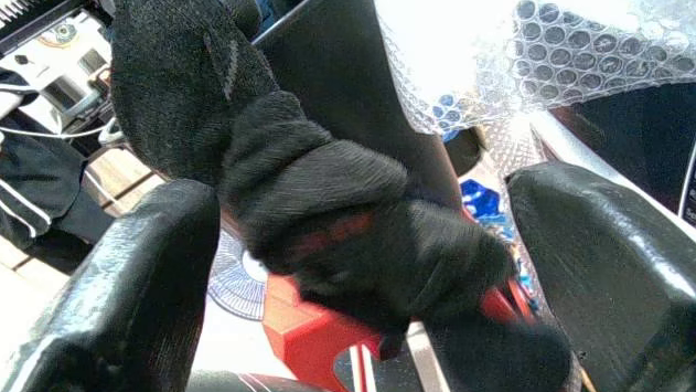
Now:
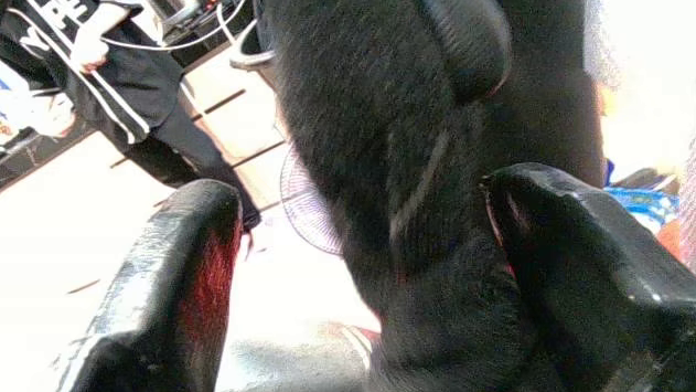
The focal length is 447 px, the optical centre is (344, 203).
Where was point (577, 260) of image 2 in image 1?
on the gripper
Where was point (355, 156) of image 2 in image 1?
moved
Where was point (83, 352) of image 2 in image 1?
on the gripper
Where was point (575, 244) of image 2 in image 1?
on the gripper
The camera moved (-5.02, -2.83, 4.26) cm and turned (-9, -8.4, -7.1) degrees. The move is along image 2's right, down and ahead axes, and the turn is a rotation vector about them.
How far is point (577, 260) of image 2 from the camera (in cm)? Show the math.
Same point in image 1: it moves with the camera, so can't triangulate
Depth by eye ≈ 6.9 cm
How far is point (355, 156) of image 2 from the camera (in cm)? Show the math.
Same point in image 1: it moved, so can't triangulate
Depth by eye ≈ 7.9 cm
